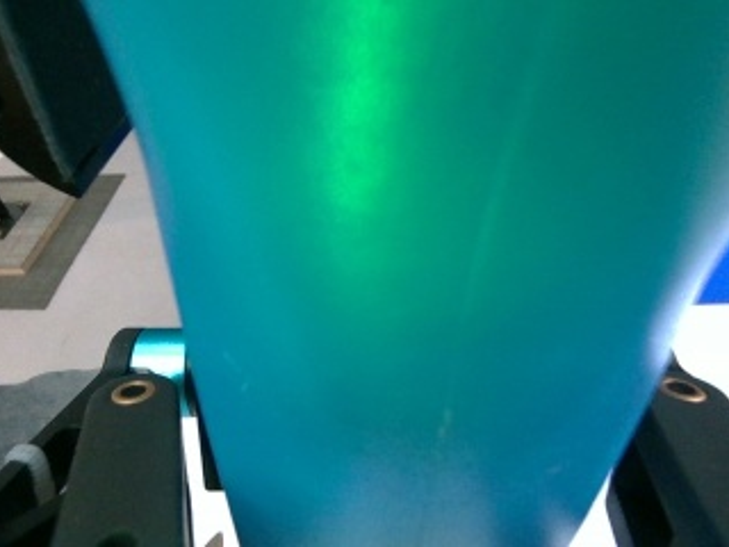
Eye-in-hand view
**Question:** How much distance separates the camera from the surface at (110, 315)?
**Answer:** 134 cm

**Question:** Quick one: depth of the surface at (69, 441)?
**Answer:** 8 cm

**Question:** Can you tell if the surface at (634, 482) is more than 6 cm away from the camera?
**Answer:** Yes

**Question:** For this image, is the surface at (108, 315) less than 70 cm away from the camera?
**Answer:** No

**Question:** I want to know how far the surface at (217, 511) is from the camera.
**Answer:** 22 cm

